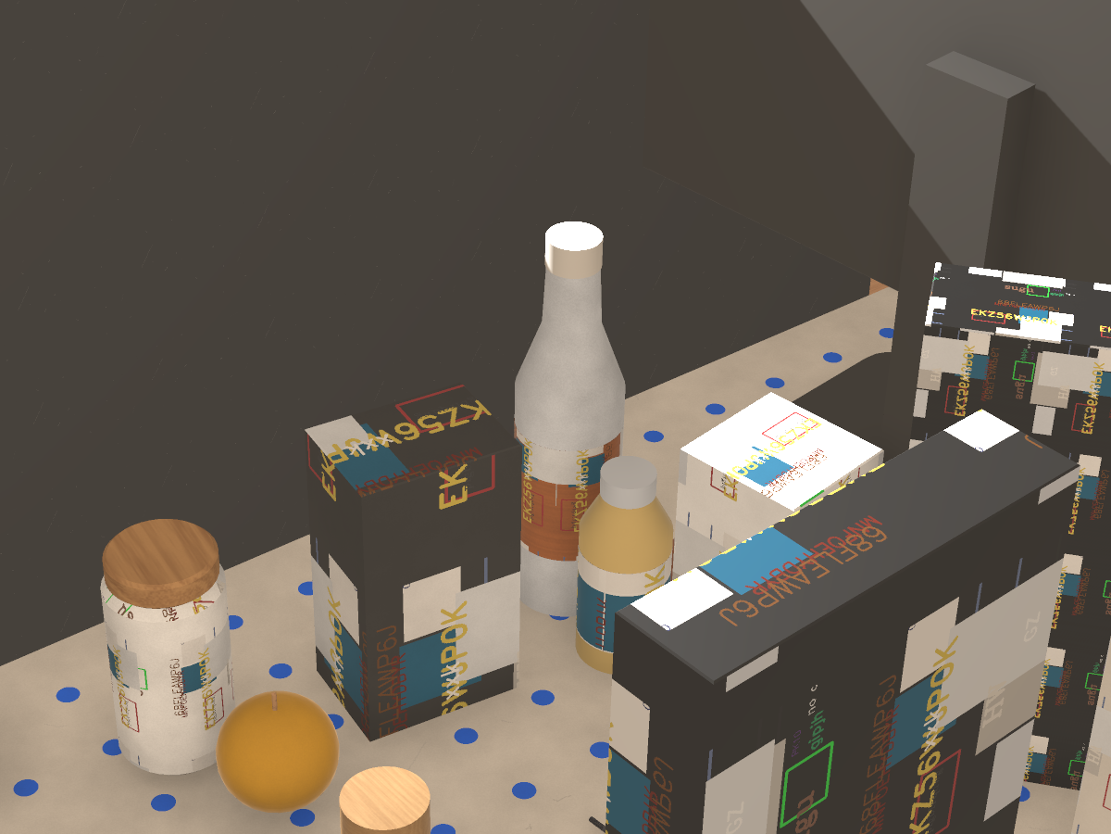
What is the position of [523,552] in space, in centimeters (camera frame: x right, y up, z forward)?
(-1.8, -7.6, 131.2)

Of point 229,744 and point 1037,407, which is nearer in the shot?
point 1037,407

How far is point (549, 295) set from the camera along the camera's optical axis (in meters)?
1.226

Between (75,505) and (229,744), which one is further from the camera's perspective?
(75,505)

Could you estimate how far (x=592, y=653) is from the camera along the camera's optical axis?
1281 mm

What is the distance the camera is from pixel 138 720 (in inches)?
46.71

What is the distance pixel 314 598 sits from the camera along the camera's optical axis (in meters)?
1.249

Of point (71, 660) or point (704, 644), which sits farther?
point (71, 660)

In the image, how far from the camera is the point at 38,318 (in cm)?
140.8

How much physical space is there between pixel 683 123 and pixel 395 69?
18.7 centimetres

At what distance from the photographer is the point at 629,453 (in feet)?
4.770

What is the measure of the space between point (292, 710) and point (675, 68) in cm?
50.9

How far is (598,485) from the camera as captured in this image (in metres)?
1.276

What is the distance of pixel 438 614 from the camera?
1211mm

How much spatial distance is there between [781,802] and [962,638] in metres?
0.104

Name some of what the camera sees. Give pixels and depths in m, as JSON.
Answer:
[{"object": "box", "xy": [415, 558], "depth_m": 1.182}]

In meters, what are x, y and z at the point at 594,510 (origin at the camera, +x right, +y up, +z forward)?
(0.021, -0.049, 1.244)

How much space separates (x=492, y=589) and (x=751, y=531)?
166 millimetres
